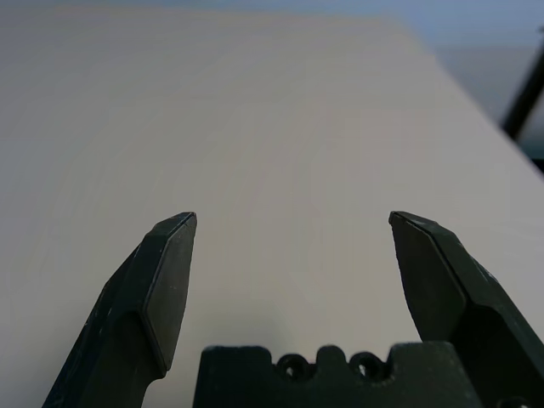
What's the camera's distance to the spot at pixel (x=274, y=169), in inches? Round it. 14
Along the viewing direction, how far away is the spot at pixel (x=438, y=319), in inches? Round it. 3
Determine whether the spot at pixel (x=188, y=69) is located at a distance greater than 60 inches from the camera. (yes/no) No.
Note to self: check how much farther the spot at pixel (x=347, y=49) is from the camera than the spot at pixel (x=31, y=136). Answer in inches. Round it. 11
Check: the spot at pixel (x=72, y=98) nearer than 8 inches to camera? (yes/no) No.
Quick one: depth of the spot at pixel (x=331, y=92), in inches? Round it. 20
